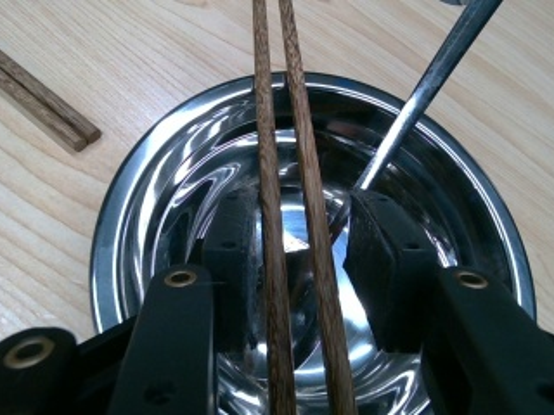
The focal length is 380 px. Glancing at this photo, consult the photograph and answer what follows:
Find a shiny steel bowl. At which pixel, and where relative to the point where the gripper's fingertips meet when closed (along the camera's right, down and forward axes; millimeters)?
(167, 182), offset (-43, -17, 7)

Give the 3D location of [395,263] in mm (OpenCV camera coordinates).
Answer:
(24, 11, 75)

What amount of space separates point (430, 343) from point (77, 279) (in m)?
0.130

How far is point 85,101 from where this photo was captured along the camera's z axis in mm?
175

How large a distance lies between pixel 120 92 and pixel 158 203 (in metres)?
0.092

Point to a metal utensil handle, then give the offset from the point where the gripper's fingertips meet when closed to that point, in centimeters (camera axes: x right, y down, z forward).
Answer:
[426, 95], offset (4.7, -4.9, 2.5)

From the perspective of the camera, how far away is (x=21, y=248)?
0.477 feet

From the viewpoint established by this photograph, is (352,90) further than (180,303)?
Yes

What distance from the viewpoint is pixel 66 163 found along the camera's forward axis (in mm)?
162

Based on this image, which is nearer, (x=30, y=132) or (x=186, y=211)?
(x=186, y=211)

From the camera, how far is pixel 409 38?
0.235m

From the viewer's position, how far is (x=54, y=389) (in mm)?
51

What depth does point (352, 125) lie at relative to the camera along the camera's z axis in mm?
147

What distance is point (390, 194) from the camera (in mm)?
154

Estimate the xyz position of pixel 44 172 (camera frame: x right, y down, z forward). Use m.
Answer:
(-0.100, -0.015, 0.159)

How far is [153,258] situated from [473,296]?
88mm

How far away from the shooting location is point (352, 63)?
8.58 inches

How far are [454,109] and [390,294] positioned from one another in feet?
0.592
